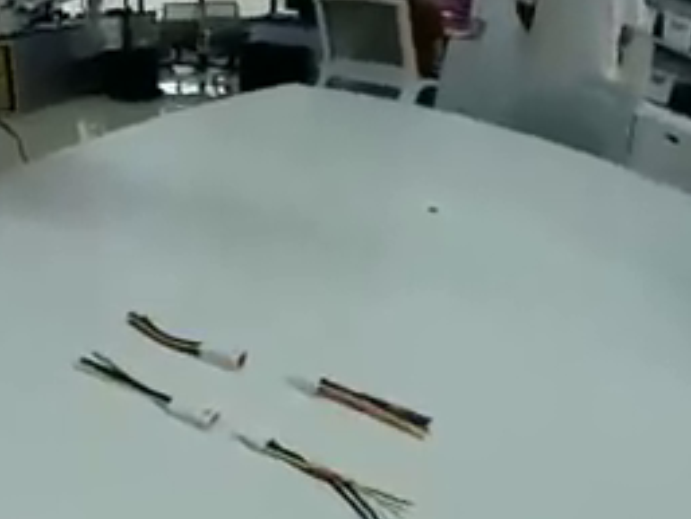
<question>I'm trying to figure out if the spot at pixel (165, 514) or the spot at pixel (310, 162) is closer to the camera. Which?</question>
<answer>The spot at pixel (165, 514)</answer>
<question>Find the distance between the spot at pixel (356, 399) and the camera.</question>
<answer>314 mm</answer>
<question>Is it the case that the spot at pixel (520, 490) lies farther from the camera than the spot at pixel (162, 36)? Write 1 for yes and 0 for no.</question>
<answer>0</answer>
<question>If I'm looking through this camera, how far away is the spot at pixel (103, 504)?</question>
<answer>222 mm</answer>
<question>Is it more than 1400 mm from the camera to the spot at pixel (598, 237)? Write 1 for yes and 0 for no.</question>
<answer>0</answer>
